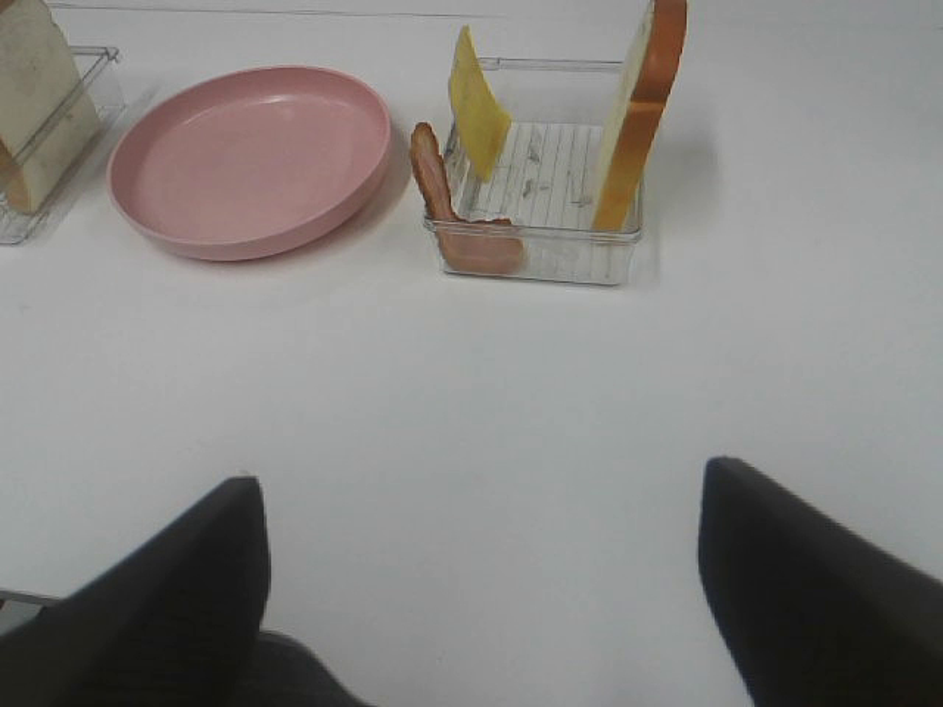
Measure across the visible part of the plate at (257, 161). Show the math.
Physical size ~ 19.9 cm
Edge pixels: (112, 198), (390, 129)
Size in the image = sqrt((390 - 112)**2 + (198 - 129)**2) = 286 px
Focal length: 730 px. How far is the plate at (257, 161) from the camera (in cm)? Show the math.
Distance = focal length * physical size / size in the image = 730 * 19.9 / 286 = 50.8 cm
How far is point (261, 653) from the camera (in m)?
0.34
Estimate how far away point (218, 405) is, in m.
0.43
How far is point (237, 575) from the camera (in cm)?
10.5
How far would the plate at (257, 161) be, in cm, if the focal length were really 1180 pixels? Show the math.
Distance = focal length * physical size / size in the image = 1180 * 19.9 / 286 = 82.1 cm
